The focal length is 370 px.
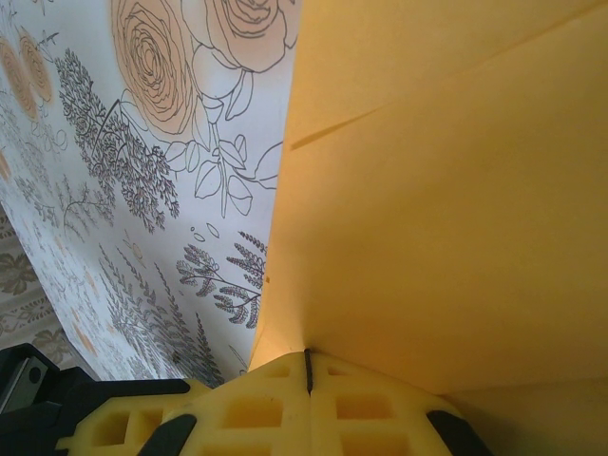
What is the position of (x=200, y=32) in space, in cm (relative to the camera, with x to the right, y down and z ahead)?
(-2.2, -4.0, 7.5)

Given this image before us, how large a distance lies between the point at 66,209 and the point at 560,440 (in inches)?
9.99

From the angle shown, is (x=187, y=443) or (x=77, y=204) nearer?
(x=187, y=443)

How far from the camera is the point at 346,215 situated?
0.215 feet

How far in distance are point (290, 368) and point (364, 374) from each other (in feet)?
0.052

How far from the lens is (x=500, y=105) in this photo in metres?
0.043

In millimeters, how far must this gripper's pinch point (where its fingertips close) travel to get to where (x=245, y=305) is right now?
28

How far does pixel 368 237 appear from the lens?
6.4 centimetres

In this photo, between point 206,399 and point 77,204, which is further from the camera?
point 77,204

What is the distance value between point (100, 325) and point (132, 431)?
219 millimetres

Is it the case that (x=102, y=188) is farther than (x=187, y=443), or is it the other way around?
(x=102, y=188)

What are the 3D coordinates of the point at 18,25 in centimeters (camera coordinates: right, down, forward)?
(-11.9, -8.3, 15.2)

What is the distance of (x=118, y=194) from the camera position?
0.484ft

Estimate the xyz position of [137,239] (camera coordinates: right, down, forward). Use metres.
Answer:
(-0.070, 0.005, 0.153)

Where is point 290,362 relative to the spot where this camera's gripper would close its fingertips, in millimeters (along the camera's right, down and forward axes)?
(-5, -6, -11)

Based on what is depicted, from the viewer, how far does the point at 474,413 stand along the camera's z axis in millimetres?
63

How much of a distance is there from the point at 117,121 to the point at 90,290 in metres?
0.193

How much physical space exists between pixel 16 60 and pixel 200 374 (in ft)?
0.559

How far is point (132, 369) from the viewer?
0.276 m

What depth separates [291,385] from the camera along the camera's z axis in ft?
0.235

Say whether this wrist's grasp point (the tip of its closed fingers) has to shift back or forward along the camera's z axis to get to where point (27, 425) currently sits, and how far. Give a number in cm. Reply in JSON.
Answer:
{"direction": "forward", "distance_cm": 2.1}

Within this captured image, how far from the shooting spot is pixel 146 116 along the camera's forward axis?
0.105m

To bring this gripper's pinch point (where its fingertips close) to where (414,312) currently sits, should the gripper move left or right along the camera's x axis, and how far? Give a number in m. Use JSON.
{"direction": "right", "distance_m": 0.017}

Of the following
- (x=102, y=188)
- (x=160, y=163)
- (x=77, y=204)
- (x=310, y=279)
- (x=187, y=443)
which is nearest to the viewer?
(x=187, y=443)

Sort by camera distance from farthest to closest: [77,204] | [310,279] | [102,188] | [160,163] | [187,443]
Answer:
[77,204], [102,188], [160,163], [310,279], [187,443]

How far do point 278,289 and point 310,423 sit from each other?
0.035 m

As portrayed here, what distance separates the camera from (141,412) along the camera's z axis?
0.121 meters
